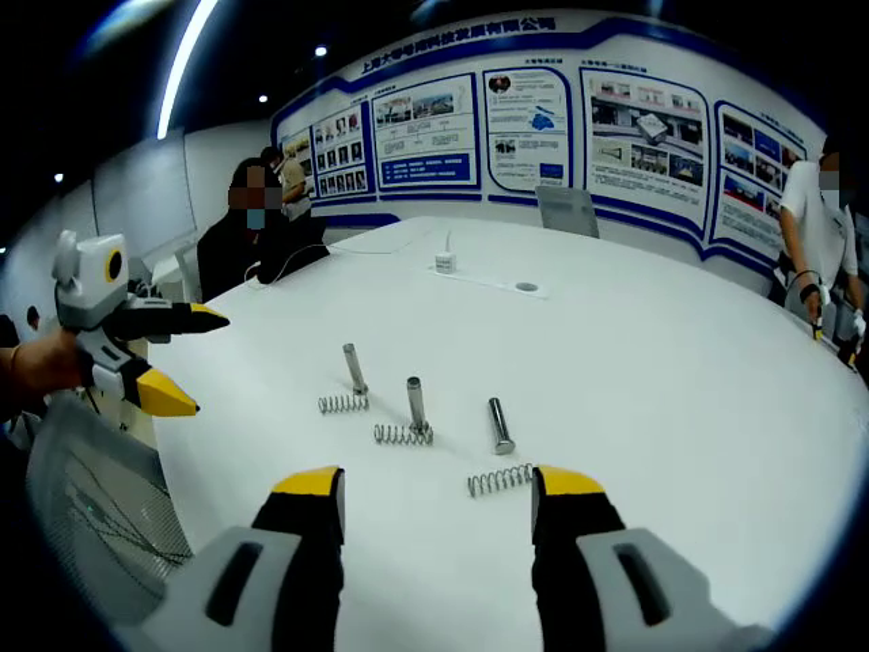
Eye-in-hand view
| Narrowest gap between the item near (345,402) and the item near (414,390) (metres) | 0.057 metres |
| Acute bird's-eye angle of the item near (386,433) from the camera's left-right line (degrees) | 3 deg |
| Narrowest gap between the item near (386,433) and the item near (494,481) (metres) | 0.052 metres |
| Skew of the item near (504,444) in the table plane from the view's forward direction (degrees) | 3 deg |
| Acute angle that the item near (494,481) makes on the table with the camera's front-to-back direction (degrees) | 83 deg |
